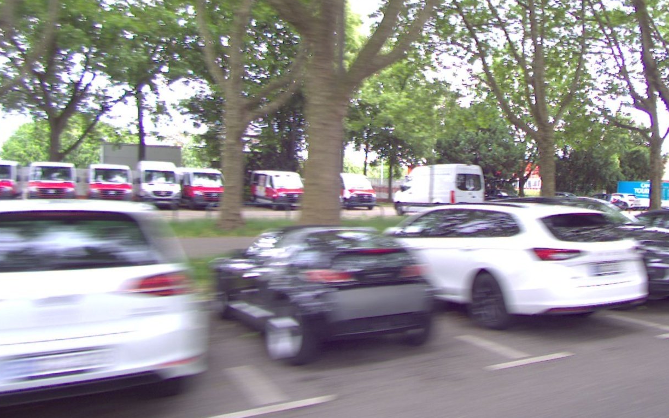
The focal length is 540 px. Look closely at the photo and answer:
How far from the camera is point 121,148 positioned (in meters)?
46.1

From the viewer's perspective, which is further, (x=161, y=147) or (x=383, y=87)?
(x=161, y=147)

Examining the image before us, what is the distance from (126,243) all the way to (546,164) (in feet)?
71.0

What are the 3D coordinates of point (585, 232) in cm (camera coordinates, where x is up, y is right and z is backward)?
(-25, 275, -567)

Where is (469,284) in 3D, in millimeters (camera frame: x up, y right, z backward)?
(-879, 1636, -6417)

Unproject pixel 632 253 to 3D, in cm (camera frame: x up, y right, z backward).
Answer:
(-51, 352, -607)

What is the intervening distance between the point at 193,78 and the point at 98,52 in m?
8.58

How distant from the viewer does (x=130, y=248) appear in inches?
145

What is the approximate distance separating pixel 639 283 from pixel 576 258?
116 cm

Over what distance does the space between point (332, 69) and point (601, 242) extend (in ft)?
20.4

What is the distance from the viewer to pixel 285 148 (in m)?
39.1

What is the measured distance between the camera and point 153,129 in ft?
146

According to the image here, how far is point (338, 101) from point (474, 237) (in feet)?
15.4

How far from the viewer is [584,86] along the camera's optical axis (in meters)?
27.2

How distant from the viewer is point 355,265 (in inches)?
192

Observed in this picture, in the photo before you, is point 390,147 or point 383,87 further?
point 383,87

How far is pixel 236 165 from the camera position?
1693 cm

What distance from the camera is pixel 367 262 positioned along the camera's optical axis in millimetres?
4953

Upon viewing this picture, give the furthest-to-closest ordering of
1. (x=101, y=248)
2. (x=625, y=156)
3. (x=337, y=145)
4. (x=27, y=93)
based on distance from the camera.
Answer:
(x=625, y=156) → (x=27, y=93) → (x=337, y=145) → (x=101, y=248)

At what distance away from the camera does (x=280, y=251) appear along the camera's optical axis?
17.1ft

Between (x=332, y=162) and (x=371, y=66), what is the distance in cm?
218

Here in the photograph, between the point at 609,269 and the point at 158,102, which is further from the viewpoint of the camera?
the point at 158,102

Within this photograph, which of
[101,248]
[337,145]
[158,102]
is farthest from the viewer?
[158,102]
